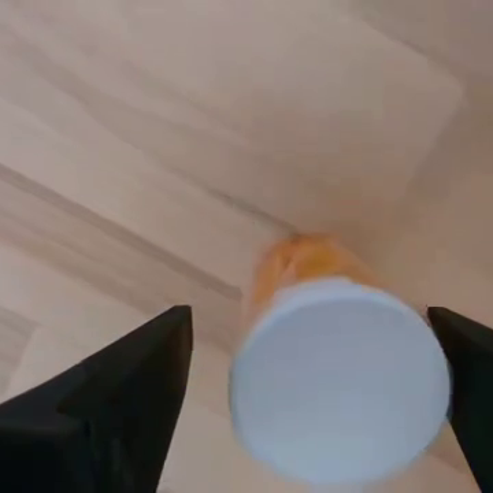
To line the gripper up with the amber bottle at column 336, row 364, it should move 0.3 centimetres right and 0.2 centimetres down.
